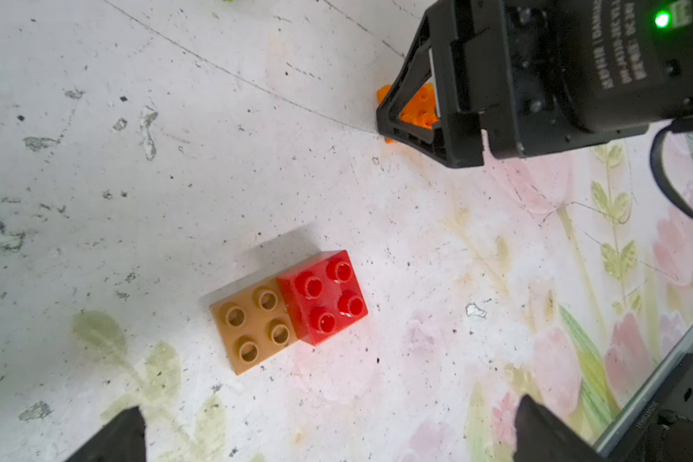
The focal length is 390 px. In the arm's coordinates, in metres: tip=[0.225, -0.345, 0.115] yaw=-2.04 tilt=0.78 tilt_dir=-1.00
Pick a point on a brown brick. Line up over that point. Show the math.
Brown brick: pixel (255, 333)
Spot straight below the gripper: (242, 366)
Error right in the picture: about 0.006 m
Error up in the picture: about 0.013 m
Picture right, in the arm's axes = (cos(yaw), sin(yaw)) = (cos(-2.04), sin(-2.04)) = (-0.452, -0.892)
Picture up, in the arm's axes = (-sin(yaw), cos(yaw)) = (0.892, -0.452)
Move = error right * picture right + error up * picture up = 0.006 * (-0.452, -0.892) + 0.013 * (0.892, -0.452) = (0.009, -0.011) m
New position = tip + move = (0.225, -0.345) + (0.009, -0.011) = (0.234, -0.356) m
Distance to move = sqrt(0.009^2 + (-0.011)^2) = 0.014 m
Lined up to begin with (within 0.02 m)? 0.014 < 0.02, so yes
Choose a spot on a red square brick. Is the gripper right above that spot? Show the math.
Red square brick: pixel (324, 295)
Spot straight below the gripper: (242, 366)
Error right in the picture: about 0.032 m
Error up in the picture: about 0.030 m
Picture right, in the arm's axes = (cos(yaw), sin(yaw)) = (cos(-2.04), sin(-2.04)) = (-0.452, -0.892)
Picture up, in the arm's axes = (-sin(yaw), cos(yaw)) = (0.892, -0.452)
Move = error right * picture right + error up * picture up = 0.032 * (-0.452, -0.892) + 0.030 * (0.892, -0.452) = (0.012, -0.042) m
New position = tip + move = (0.225, -0.345) + (0.012, -0.042) = (0.237, -0.387) m
Distance to move = sqrt(0.012^2 + (-0.042)^2) = 0.044 m
Lined up (within 0.02 m)? 0.044 >= 0.02, so no
